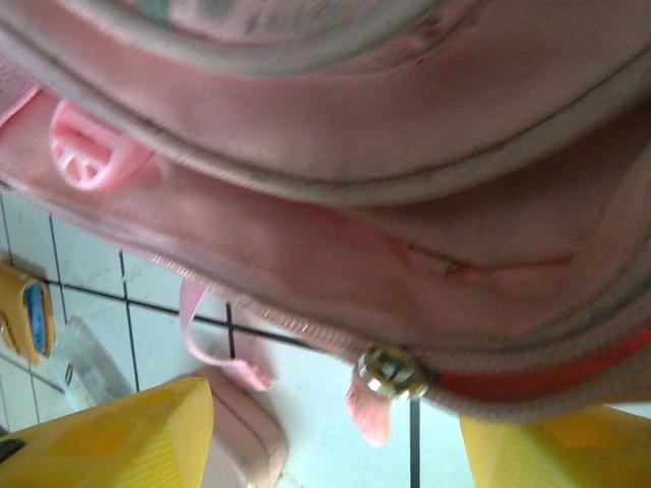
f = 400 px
the point at <182, 458> range from camera (cm):
8
the point at <41, 320> range from camera (cm):
33
the point at <625, 418> range from camera (cm):
7
the point at <193, 364> range from camera (cm):
23
